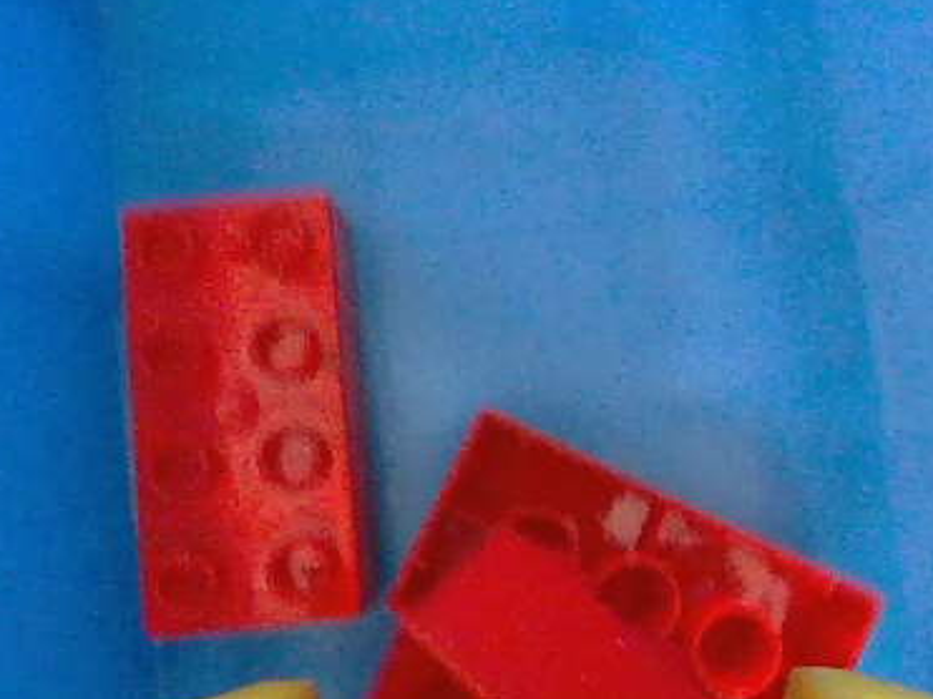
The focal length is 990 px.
What does the red lego brick @ [242, 313] measure across? Answer in a sentence. The span of the red lego brick @ [242, 313] from edge to edge is 3.3 cm.
How far back from the lens is the red lego brick @ [242, 313]? Answer in a sentence. Measured from the camera, the red lego brick @ [242, 313] is 14.7 cm away.
How long is the red lego brick @ [242, 313] please? Answer in a sentence. A ruler laid along the red lego brick @ [242, 313] would read about 6.4 cm.
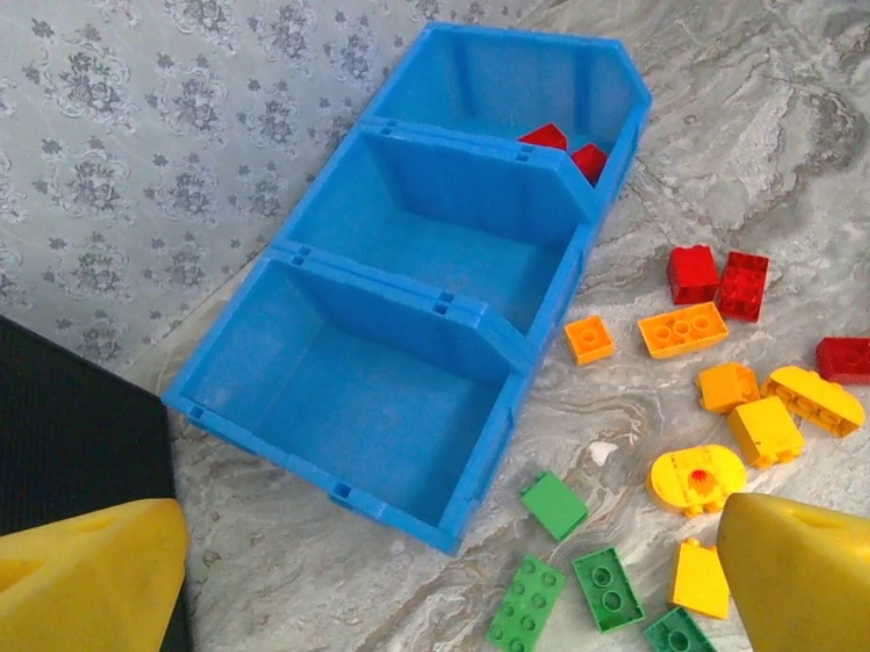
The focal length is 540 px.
What does the small green brick @ [548, 499] measure across? Answer in a sentence. The span of the small green brick @ [548, 499] from edge to edge is 4.0 cm.
How far back from the lens is the blue tray @ [373, 356]? Answer in a sentence. Measured from the camera, the blue tray @ [373, 356] is 50.9 cm away.
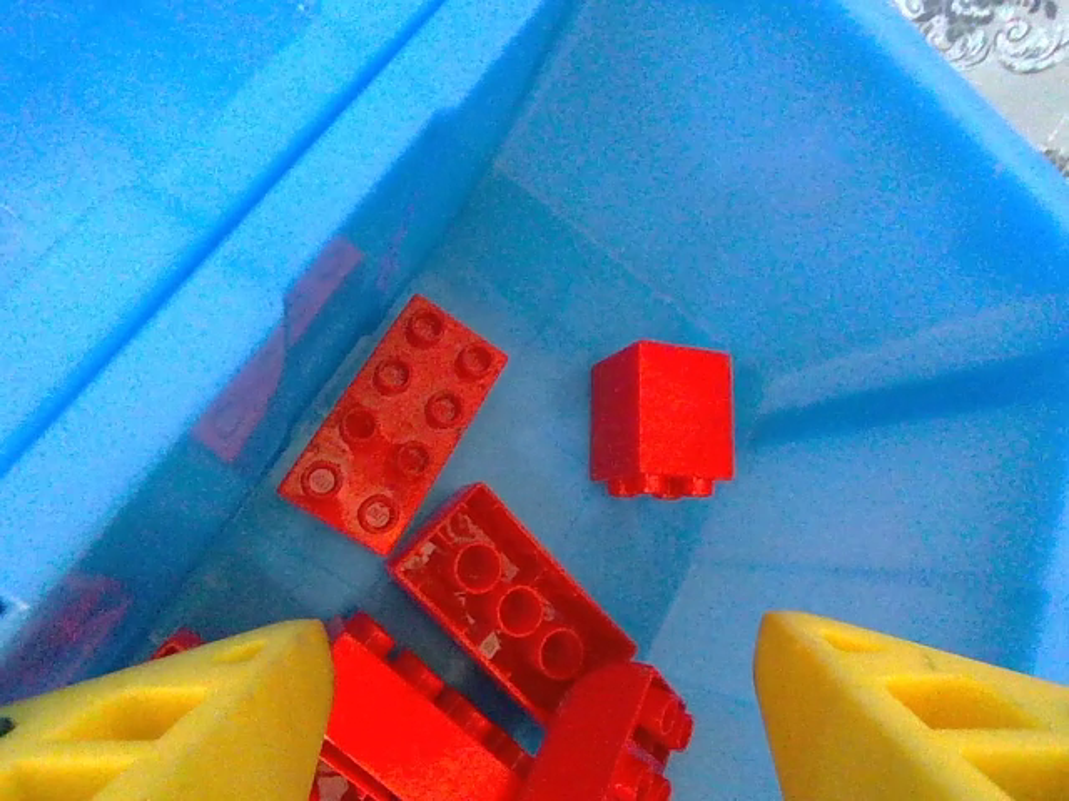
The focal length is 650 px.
What does the red lego @ [369, 466] measure across? Answer in a sentence. The span of the red lego @ [369, 466] from edge to edge is 3.1 cm.
How far back from the lens is the red lego @ [369, 466]? Answer in a sentence. Measured from the camera, the red lego @ [369, 466] is 16.6 cm away.
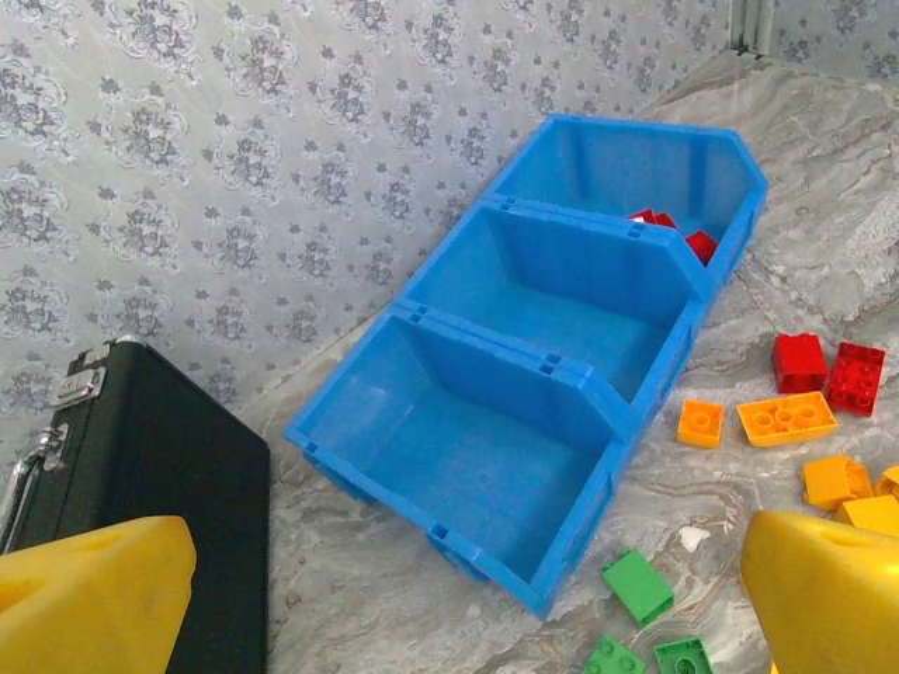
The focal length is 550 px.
What does the blue tray @ [492, 407] measure across? Answer in a sentence. The span of the blue tray @ [492, 407] from edge to edge is 25.1 cm.
How far back from the lens is the black case? Answer in a sentence. Measured from the camera, the black case is 40.3 cm away.
